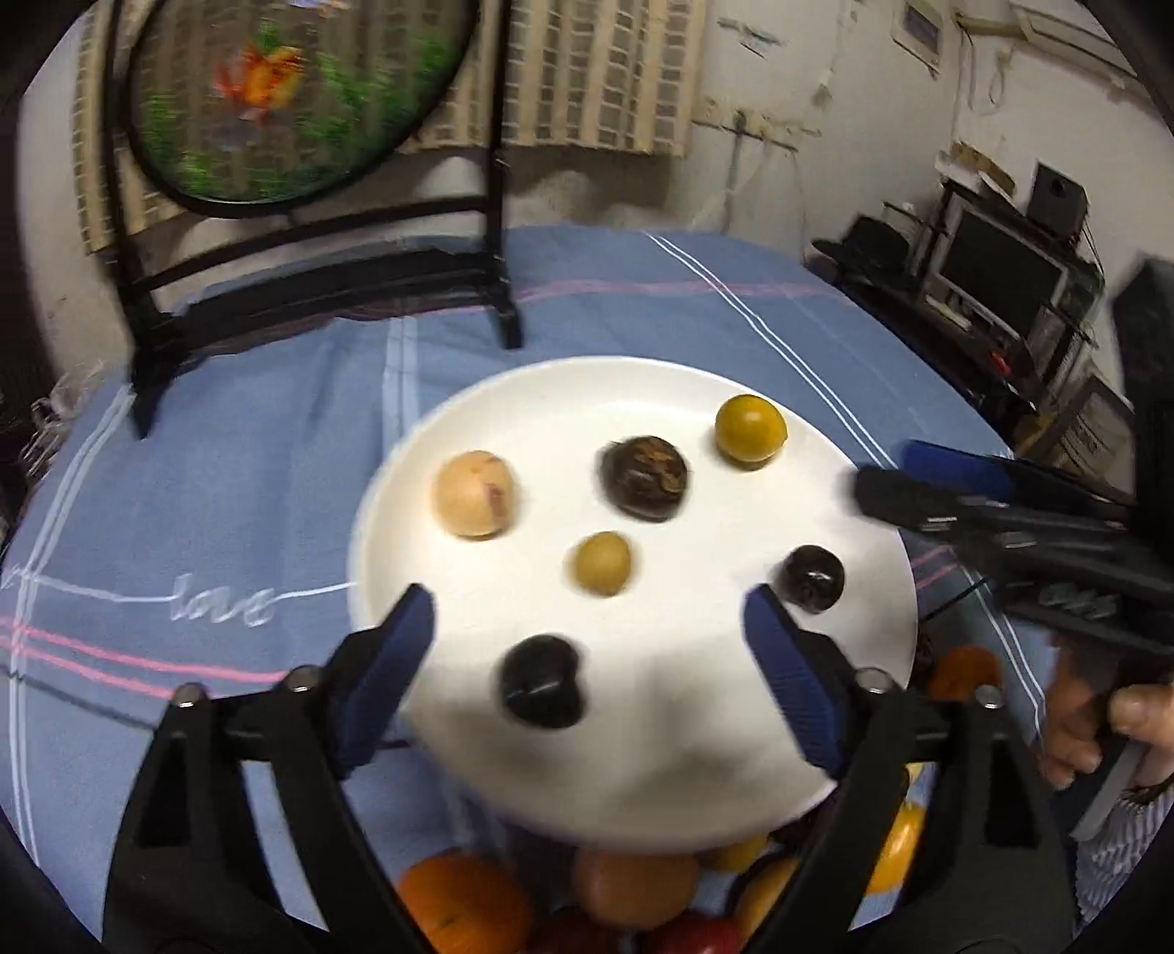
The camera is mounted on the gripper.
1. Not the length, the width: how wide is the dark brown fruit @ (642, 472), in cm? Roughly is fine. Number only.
4
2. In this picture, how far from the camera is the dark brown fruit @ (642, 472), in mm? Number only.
210
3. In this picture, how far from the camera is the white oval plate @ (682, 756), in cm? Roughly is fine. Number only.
14
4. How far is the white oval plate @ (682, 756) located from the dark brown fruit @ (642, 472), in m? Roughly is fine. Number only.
0.13
